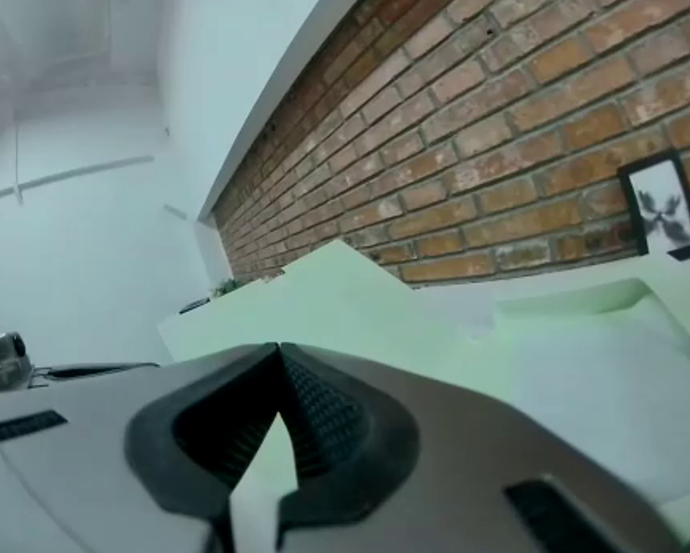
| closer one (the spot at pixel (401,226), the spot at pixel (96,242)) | the spot at pixel (401,226) |
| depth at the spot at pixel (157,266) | 5.0 ft |
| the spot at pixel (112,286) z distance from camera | 4.3 ft |
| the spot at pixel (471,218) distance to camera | 1.6 ft |
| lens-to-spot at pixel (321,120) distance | 2.1 ft |
